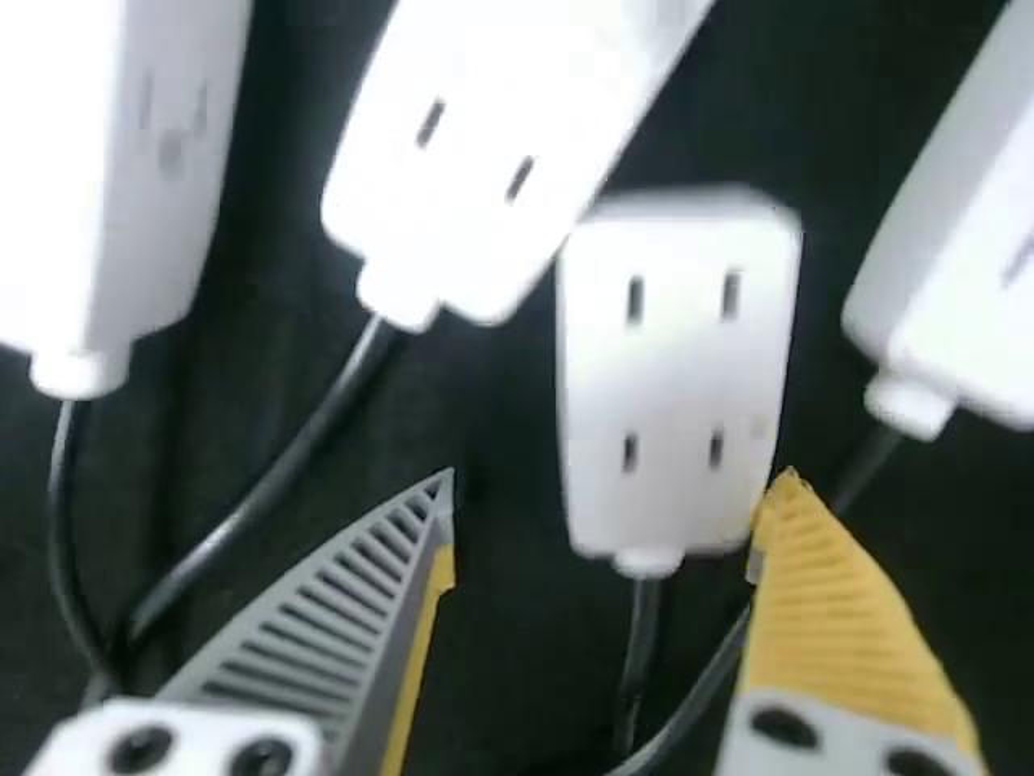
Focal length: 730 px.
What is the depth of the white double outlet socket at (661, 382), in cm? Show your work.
Actual size ≈ 3.3 cm
Opposite edges: (559, 382), (784, 382)
Apparent size = 784 - 559 = 225 px
Distance from the camera = focal length · actual size / apparent size = 730 · 3.3 / 225 = 10.7 cm
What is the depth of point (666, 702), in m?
0.148
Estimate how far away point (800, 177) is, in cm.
11.2
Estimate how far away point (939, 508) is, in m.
0.132
